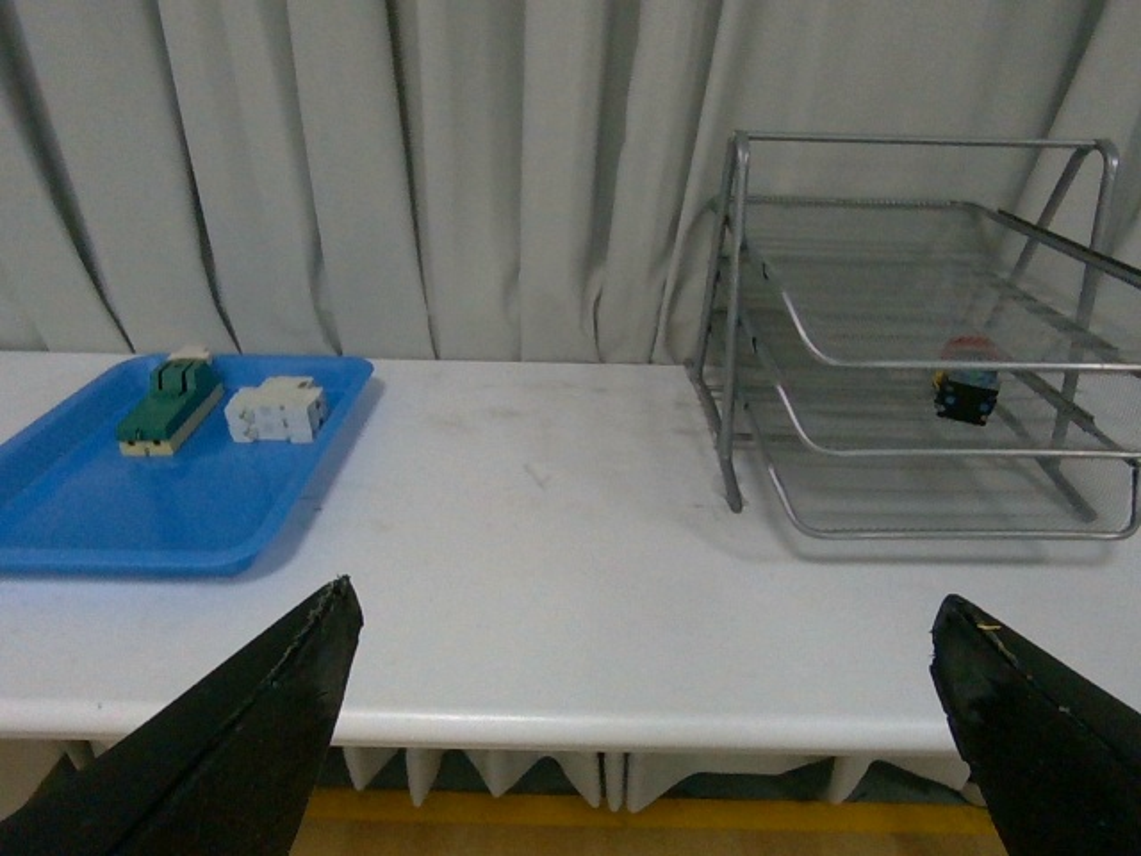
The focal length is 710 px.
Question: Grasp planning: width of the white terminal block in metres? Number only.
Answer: 0.083

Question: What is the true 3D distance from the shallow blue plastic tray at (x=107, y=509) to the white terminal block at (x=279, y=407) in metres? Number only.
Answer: 0.150

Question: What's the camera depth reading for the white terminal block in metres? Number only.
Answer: 0.616

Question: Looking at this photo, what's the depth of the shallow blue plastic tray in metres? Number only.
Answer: 0.547

